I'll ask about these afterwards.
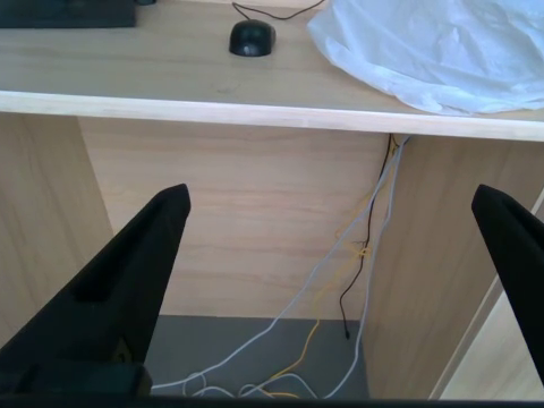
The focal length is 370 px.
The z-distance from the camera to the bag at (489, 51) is 270 millimeters.
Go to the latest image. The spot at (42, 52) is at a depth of 431 millimeters.
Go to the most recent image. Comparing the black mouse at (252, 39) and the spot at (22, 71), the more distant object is the black mouse at (252, 39).
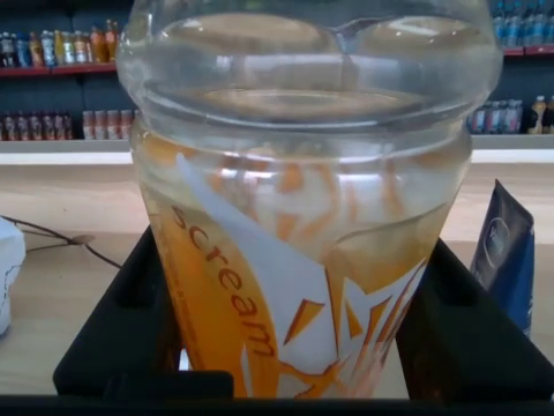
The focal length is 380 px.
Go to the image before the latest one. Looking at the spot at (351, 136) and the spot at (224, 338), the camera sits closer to the spot at (351, 136).
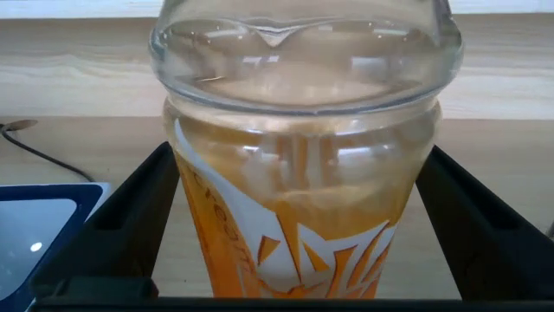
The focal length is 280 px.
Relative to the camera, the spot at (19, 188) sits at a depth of 184 millimeters.
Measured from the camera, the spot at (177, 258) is 214 millimeters away.
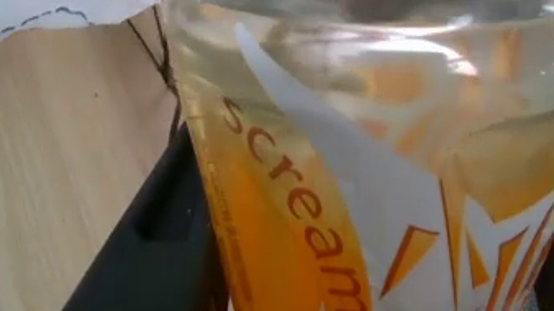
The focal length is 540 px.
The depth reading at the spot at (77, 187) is 289 millimeters.
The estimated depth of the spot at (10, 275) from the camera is 226 millimeters.
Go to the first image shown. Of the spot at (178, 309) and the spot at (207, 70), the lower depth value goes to the spot at (207, 70).
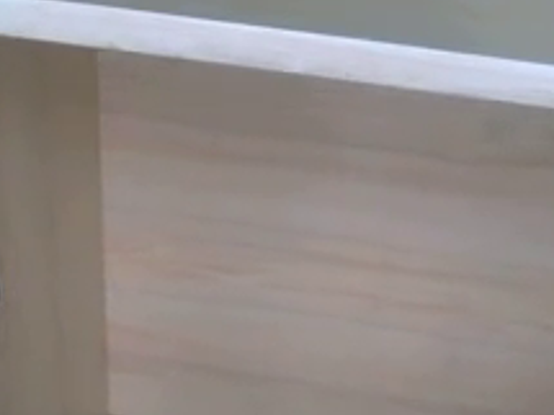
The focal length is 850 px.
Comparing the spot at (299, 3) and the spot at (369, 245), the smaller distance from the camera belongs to the spot at (299, 3).
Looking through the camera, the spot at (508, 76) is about 335 millimeters away.
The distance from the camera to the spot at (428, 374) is 1013 millimeters.
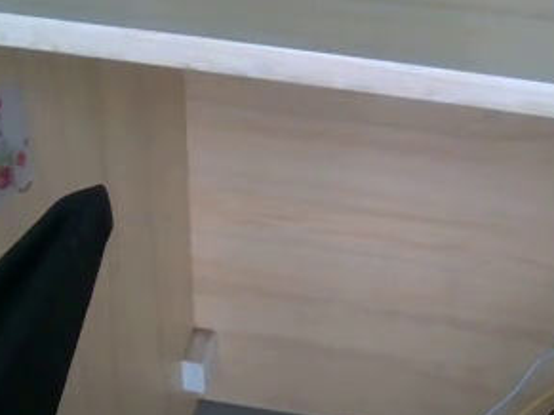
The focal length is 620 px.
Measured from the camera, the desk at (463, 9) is 391 millimeters away.
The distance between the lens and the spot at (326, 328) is 1054 millimeters.
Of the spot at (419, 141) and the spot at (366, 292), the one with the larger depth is the spot at (366, 292).
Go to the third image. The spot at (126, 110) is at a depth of 432 millimeters.
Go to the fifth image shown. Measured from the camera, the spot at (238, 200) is 915 millimeters away.
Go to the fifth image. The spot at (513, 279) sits 935 millimeters from the camera.
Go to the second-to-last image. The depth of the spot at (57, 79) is 748 millimeters.
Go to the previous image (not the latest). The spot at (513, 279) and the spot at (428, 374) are 166 millimeters apart.
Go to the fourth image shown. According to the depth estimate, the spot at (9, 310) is 218 millimeters from the camera.
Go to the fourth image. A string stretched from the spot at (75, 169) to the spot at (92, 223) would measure 32 millimeters.
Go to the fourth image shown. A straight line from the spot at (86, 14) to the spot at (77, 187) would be 89 millimeters long.
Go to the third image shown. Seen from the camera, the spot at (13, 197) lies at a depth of 179 millimeters.
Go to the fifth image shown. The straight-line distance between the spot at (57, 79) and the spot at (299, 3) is 424 millimeters.
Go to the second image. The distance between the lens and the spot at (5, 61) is 1836 millimeters.
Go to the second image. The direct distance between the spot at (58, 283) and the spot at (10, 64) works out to 1902 millimeters.
